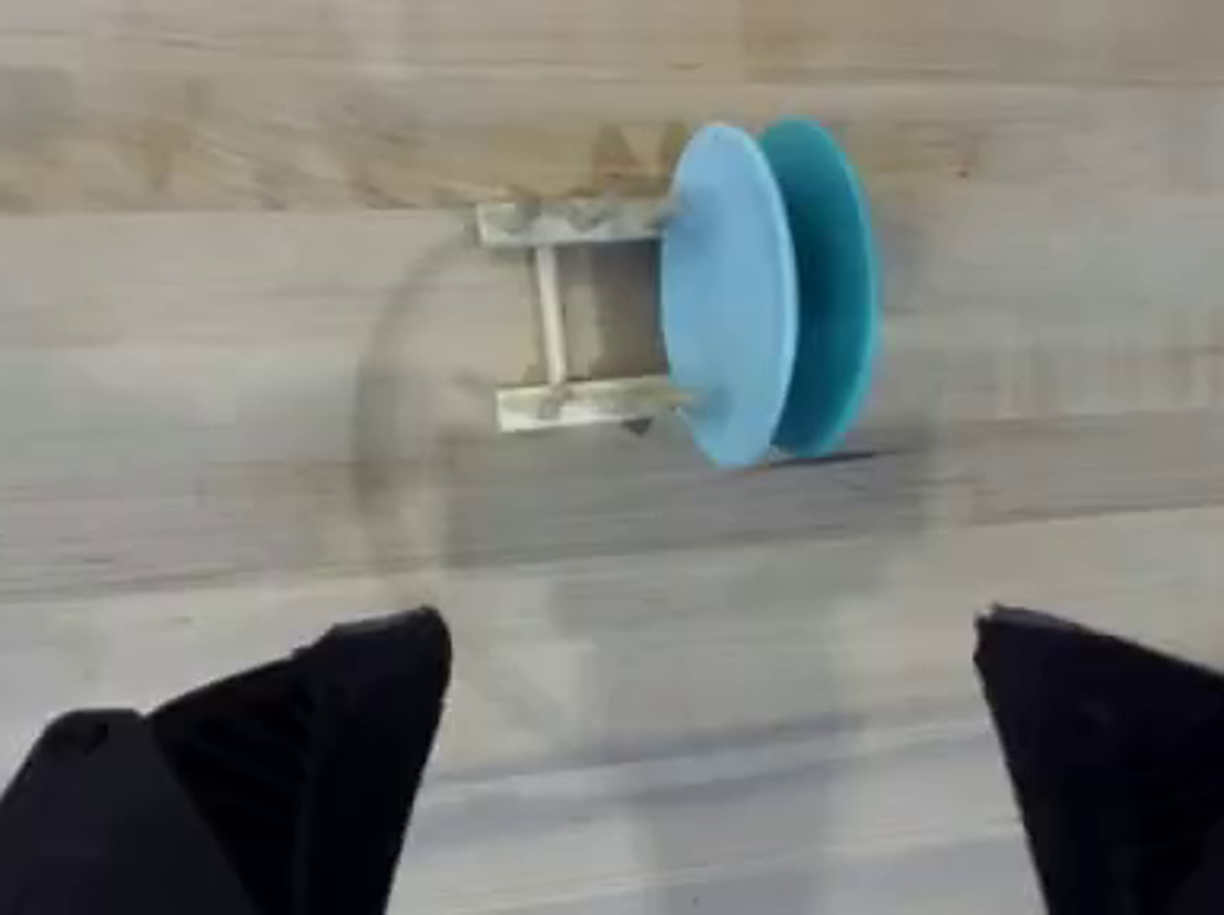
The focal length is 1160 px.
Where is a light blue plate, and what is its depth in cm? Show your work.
Location: (726, 258)
Edge pixels: (729, 128), (729, 465)
Span in pixels = 465 − 128 = 337 px
Physical span ≈ 10.9 cm
Depth = focal length × physical span ÷ span in pixels = 1160 × 10.9 ÷ 337 = 37.5 cm
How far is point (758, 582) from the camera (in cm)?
48.3
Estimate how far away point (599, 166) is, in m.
0.44
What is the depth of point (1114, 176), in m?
0.49
